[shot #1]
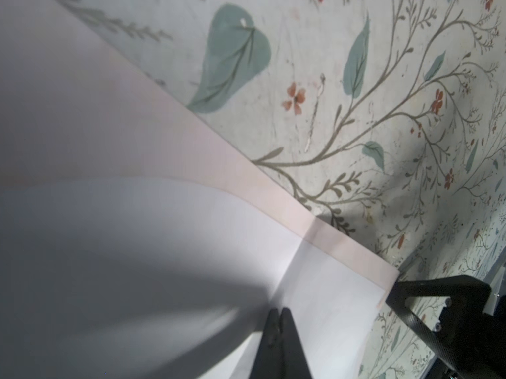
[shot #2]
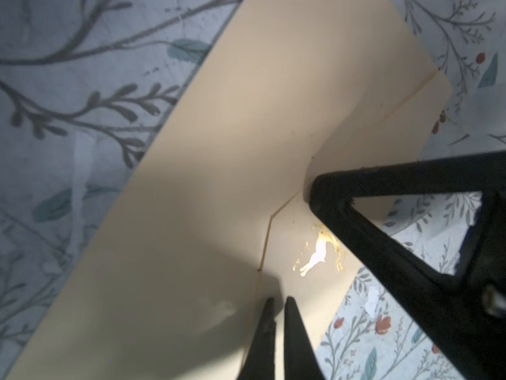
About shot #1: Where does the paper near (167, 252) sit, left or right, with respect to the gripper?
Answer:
Left
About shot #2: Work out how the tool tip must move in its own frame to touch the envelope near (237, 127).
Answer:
0.6in to the left / 2.7in up / 1.0in forward
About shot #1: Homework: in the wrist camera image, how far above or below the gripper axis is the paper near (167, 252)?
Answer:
1.7in up
